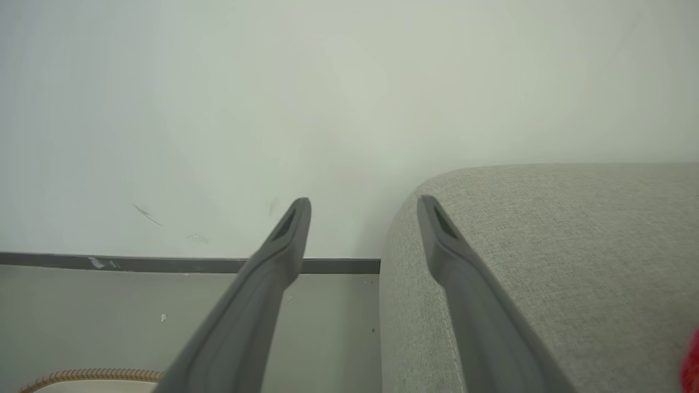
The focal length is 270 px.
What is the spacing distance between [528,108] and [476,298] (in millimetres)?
375

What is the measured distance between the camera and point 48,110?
389 millimetres

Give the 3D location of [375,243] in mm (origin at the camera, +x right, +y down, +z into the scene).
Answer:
(48, 96, 526)

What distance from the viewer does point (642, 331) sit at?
12.7 cm

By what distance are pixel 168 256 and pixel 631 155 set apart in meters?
0.85

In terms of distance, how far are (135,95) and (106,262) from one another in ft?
1.48

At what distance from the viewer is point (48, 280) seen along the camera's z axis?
58.9 centimetres

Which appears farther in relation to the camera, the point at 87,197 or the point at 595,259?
the point at 87,197

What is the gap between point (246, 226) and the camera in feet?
1.69

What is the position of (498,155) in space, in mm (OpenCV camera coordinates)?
(213, -57, 395)

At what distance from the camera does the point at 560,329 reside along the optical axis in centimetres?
13.8

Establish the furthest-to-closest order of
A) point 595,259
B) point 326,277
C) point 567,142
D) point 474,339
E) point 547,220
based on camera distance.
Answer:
point 326,277 → point 567,142 → point 547,220 → point 595,259 → point 474,339

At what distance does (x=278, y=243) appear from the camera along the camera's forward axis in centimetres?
8.4

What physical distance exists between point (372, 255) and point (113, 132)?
0.48m

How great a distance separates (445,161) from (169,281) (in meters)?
0.61

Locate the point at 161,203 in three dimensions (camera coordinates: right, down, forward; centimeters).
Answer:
(-34.8, 1.8, 49.0)

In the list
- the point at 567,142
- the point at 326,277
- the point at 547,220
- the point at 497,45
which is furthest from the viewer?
the point at 326,277

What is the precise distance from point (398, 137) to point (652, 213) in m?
0.27

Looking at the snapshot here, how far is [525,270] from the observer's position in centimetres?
16.9

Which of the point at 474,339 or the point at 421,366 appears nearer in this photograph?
the point at 474,339

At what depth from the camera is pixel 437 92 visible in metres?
0.35

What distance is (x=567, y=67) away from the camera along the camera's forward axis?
12.52 inches

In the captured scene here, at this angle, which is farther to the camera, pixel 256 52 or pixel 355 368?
pixel 355 368
